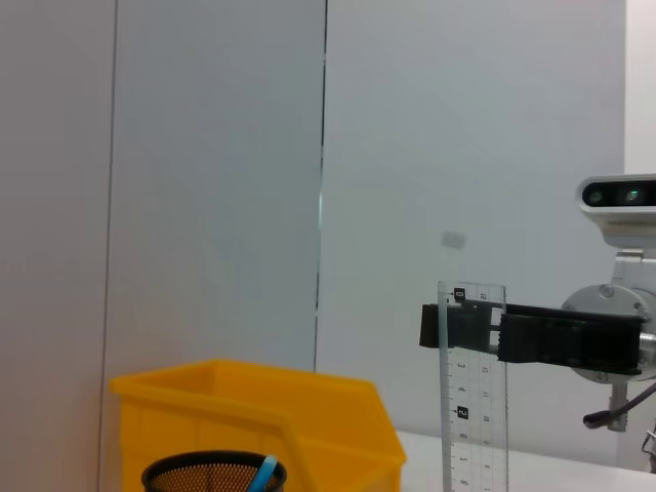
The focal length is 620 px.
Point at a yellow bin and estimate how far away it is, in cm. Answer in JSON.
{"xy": [324, 424], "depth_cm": 58.5}
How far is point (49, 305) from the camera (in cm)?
51.7
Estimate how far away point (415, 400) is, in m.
0.871
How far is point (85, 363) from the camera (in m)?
0.551
